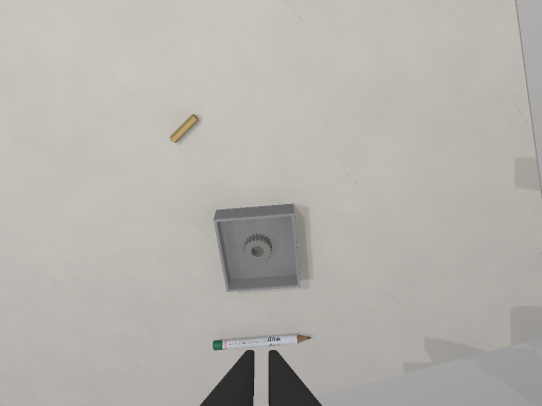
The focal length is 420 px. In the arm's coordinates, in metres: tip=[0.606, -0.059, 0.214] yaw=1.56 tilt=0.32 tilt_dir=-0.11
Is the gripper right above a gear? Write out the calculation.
Gear: at (254, 253)
Going straight down, the gripper lands at: (272, 135)
Error right in the picture: about -0.018 m
Error up in the picture: about -0.134 m
Picture right, in the arm's axes = (cos(yaw), sin(yaw)) = (cos(1.56), sin(1.56)) = (0.011, 1.000)
Picture up, in the arm's axes = (-sin(yaw), cos(yaw)) = (-1.000, 0.011)
Move = error right * picture right + error up * picture up = -0.018 * (0.011, 1.000) + (-0.134) * (-1.000, 0.011) = (0.134, -0.019) m
New position = tip + move = (0.606, -0.059) + (0.134, -0.019) = (0.740, -0.078) m
Distance to move = sqrt(0.134^2 + (-0.019)^2) = 0.135 m
Lined up (within 0.02 m)? 0.135 >= 0.02, so no
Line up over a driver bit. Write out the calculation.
Driver bit: at (183, 128)
Going straight down, the gripper lands at: (272, 135)
Error right in the picture: about -0.087 m
Error up in the picture: about 0.007 m
Picture right, in the arm's axes = (cos(yaw), sin(yaw)) = (cos(1.56), sin(1.56)) = (0.011, 1.000)
Picture up, in the arm's axes = (-sin(yaw), cos(yaw)) = (-1.000, 0.011)
Move = error right * picture right + error up * picture up = -0.087 * (0.011, 1.000) + 0.007 * (-1.000, 0.011) = (-0.008, -0.087) m
New position = tip + move = (0.606, -0.059) + (-0.008, -0.087) = (0.598, -0.146) m
Distance to move = sqrt((-0.008)^2 + (-0.087)^2) = 0.087 m
Lined up before moving (within 0.02 m)? 0.087 >= 0.02, so no
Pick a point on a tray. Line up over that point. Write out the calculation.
Tray: at (271, 228)
Going straight down, the gripper lands at: (272, 135)
Error right in the picture: about 0.000 m
Error up in the picture: about -0.107 m
Picture right, in the arm's axes = (cos(yaw), sin(yaw)) = (cos(1.56), sin(1.56)) = (0.011, 1.000)
Picture up, in the arm's axes = (-sin(yaw), cos(yaw)) = (-1.000, 0.011)
Move = error right * picture right + error up * picture up = 0.000 * (0.011, 1.000) + (-0.107) * (-1.000, 0.011) = (0.107, -0.001) m
New position = tip + move = (0.606, -0.059) + (0.107, -0.001) = (0.713, -0.060) m
Distance to move = sqrt(0.107^2 + (-0.001)^2) = 0.107 m
Lined up before moving (within 0.02 m)? 0.107 >= 0.02, so no
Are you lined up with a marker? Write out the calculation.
Marker: at (258, 342)
Going straight down, the gripper lands at: (272, 135)
Error right in the picture: about -0.012 m
Error up in the picture: about -0.267 m
Picture right, in the arm's axes = (cos(yaw), sin(yaw)) = (cos(1.56), sin(1.56)) = (0.011, 1.000)
Picture up, in the arm's axes = (-sin(yaw), cos(yaw)) = (-1.000, 0.011)
Move = error right * picture right + error up * picture up = -0.012 * (0.011, 1.000) + (-0.267) * (-1.000, 0.011) = (0.267, -0.015) m
New position = tip + move = (0.606, -0.059) + (0.267, -0.015) = (0.873, -0.074) m
Distance to move = sqrt(0.267^2 + (-0.015)^2) = 0.267 m
Lined up (within 0.02 m)? 0.267 >= 0.02, so no
